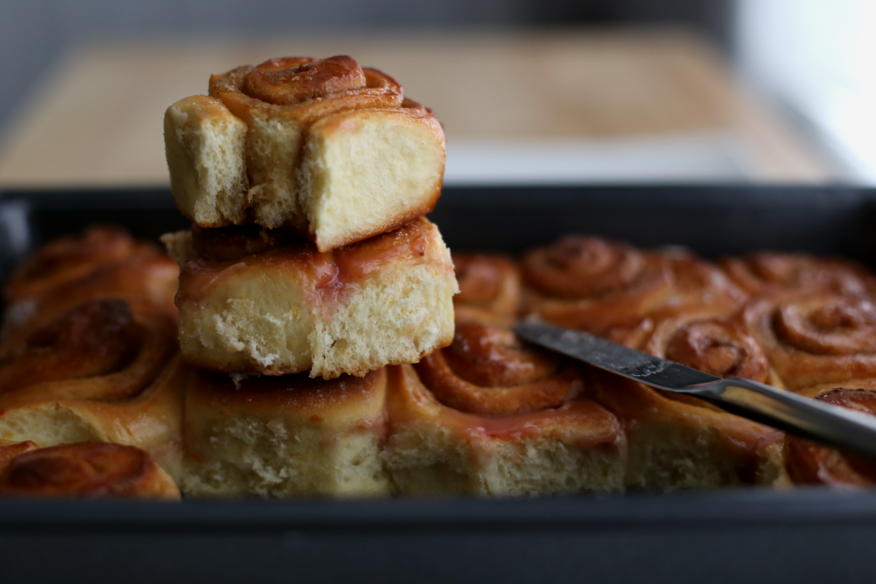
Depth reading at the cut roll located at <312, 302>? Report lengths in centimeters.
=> 32.1 centimeters
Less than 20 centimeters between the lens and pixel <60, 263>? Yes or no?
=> no
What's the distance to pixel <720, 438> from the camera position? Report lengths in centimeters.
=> 33.9 centimeters
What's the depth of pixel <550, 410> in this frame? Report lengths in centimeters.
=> 34.7 centimeters
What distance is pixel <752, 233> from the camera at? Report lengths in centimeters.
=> 46.6 centimeters
